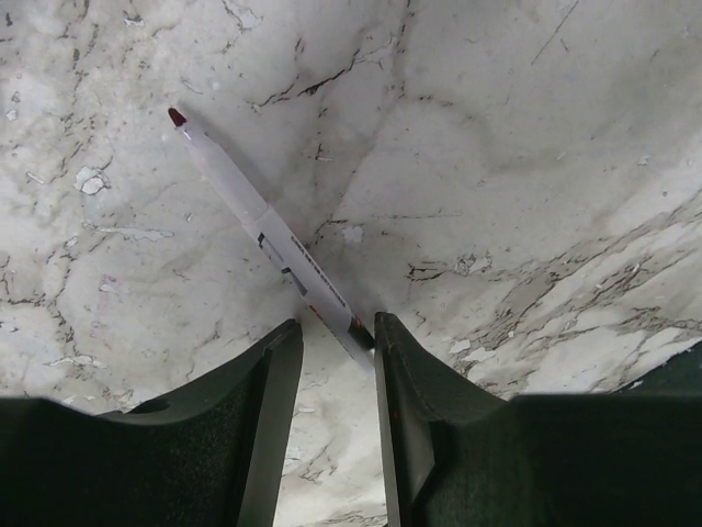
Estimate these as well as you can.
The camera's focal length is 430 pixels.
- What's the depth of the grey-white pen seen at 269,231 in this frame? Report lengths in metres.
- About 0.120 metres.
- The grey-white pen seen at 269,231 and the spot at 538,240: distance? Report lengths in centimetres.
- Close to 8.8 centimetres.
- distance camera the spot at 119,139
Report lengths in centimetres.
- It's roughly 10.7 centimetres from the lens.
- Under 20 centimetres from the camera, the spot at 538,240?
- yes
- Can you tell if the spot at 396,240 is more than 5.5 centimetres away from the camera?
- yes
